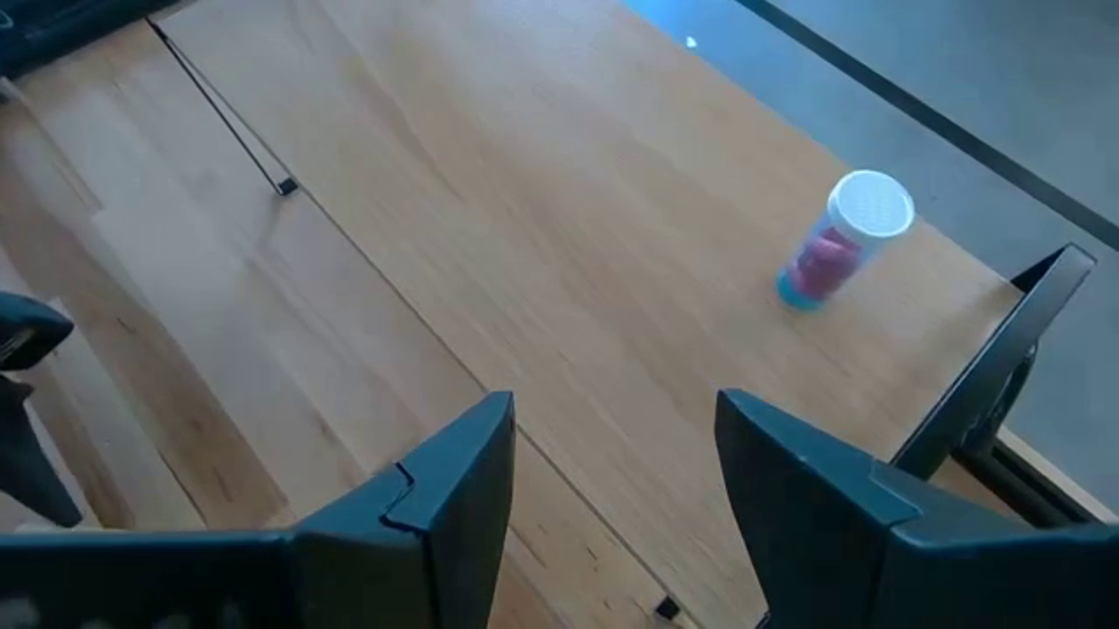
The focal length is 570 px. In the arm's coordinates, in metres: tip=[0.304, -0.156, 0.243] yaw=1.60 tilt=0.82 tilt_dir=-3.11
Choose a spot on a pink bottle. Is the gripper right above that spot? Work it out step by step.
Pink bottle: at (840, 236)
Spot straight below the gripper: (601, 498)
Gap right in the image ≈ 0.082 m
Gap up in the image ≈ 0.079 m
Image right, in the arm's axes = (cos(yaw), sin(yaw)) = (cos(1.60), sin(1.60)) = (-0.029, 1.000)
Image up, in the arm's axes = (-sin(yaw), cos(yaw)) = (-1.000, -0.029)
Move = gap right × image right + gap up × image up = 0.082 × (-0.029, 1.000) + 0.079 × (-1.000, -0.029) = (-0.081, 0.080) m
Target = tip + move = (0.304, -0.156) + (-0.081, 0.080) = (0.223, -0.076) m
Distance to move = √((-0.081)² + 0.080²) = 0.114 m
Lined up (within 0.02 m)? 0.114 ≥ 0.02, so no
